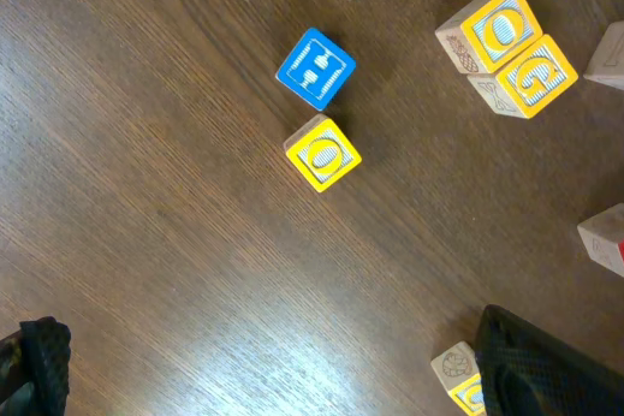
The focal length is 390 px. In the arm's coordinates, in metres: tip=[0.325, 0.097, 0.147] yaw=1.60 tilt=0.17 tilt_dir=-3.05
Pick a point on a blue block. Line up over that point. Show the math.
Blue block: at (316, 69)
Going straight down, the gripper lands at: (262, 183)
Error right in the picture ≈ 0.027 m
Error up in the picture ≈ 0.067 m
Picture right, in the arm's axes = (cos(yaw), sin(yaw)) = (cos(1.60), sin(1.60)) = (-0.029, 1.000)
Picture up, in the arm's axes = (-sin(yaw), cos(yaw)) = (-1.000, -0.029)
Move = error right × picture right + error up × picture up = 0.027 × (-0.029, 1.000) + 0.067 × (-1.000, -0.029) = (-0.068, 0.025) m
Target = tip + move = (0.325, 0.097) + (-0.068, 0.025) = (0.257, 0.122) m
Distance to move = √((-0.068)² + 0.025²) = 0.072 m
Already lined up (within 0.02 m)? 0.072 ≥ 0.02, so no
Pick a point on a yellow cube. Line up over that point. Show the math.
Yellow cube: at (322, 153)
Going straight down, the gripper lands at: (262, 183)
Error right in the picture ≈ 0.033 m
Error up in the picture ≈ 0.025 m
Picture right, in the arm's axes = (cos(yaw), sin(yaw)) = (cos(1.60), sin(1.60)) = (-0.029, 1.000)
Picture up, in the arm's axes = (-sin(yaw), cos(yaw)) = (-1.000, -0.029)
Move = error right × picture right + error up × picture up = 0.033 × (-0.029, 1.000) + 0.025 × (-1.000, -0.029) = (-0.026, 0.032) m
Target = tip + move = (0.325, 0.097) + (-0.026, 0.032) = (0.299, 0.129) m
Distance to move = √((-0.026)² + 0.032²) = 0.041 m
Already lined up (within 0.02 m)? 0.041 ≥ 0.02, so no
